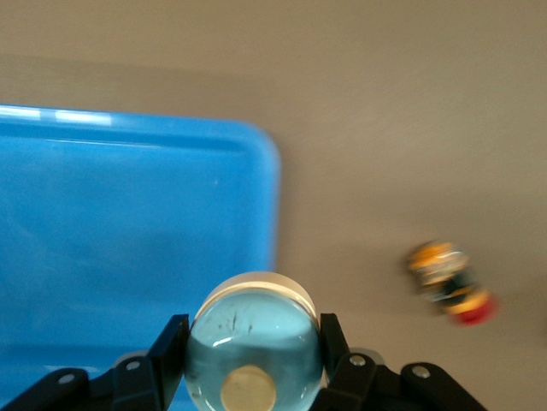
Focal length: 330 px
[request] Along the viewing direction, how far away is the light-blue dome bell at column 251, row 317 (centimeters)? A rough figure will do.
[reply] 13 centimeters
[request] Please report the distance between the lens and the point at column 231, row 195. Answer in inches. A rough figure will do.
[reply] 12 inches
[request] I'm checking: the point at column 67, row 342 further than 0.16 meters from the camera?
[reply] Yes
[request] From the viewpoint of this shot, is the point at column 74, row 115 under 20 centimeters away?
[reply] No
